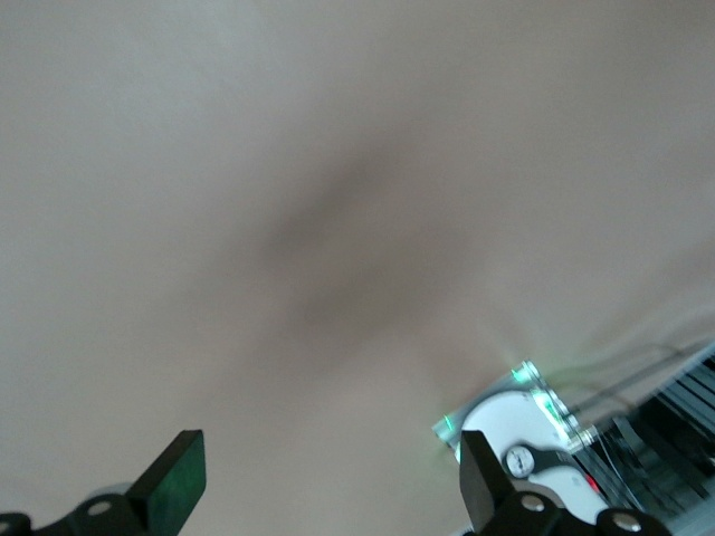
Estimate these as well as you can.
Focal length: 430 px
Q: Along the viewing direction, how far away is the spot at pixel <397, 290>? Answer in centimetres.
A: Depth: 58.2 cm.
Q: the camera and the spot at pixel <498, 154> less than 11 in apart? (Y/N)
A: N
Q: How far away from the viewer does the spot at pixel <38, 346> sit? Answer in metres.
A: 0.508 m from the camera.
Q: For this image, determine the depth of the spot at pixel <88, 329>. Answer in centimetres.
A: Around 51.3 cm.
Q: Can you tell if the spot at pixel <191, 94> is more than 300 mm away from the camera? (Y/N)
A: Y
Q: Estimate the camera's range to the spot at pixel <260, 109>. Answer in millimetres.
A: Approximately 454 mm.
